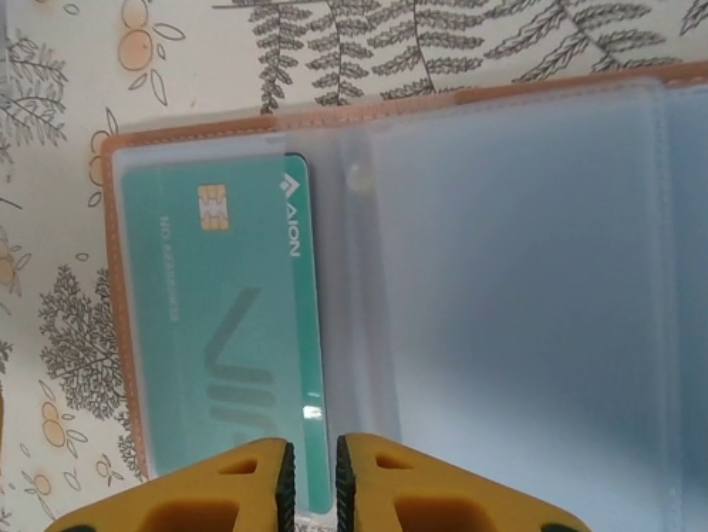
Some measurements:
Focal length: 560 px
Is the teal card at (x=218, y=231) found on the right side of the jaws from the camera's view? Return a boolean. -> False
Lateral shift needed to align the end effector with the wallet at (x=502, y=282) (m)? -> 0.038 m right
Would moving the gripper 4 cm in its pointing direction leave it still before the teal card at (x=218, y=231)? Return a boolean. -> True
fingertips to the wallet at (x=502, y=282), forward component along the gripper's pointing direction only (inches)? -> 1.2 in
